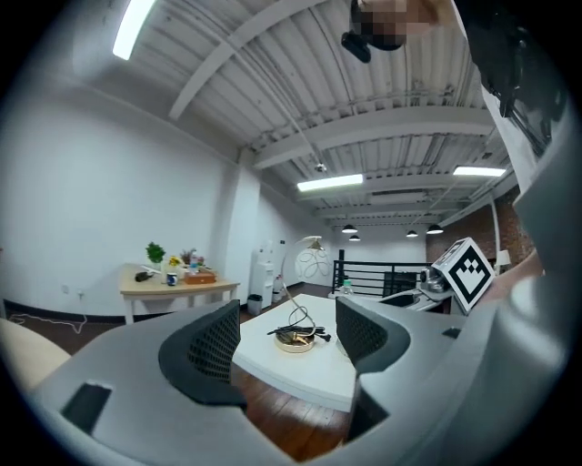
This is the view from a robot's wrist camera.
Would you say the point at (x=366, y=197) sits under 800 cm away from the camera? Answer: Yes.
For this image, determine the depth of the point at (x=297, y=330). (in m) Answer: Around 0.444 m.
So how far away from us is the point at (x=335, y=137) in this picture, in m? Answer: Depth: 1.645 m.
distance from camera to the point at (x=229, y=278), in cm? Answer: Approximately 202.0 cm.
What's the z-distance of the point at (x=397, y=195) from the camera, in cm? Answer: I'd say 329.4 cm.
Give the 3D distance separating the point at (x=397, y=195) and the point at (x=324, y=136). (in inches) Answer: That's roughly 122.5 in.
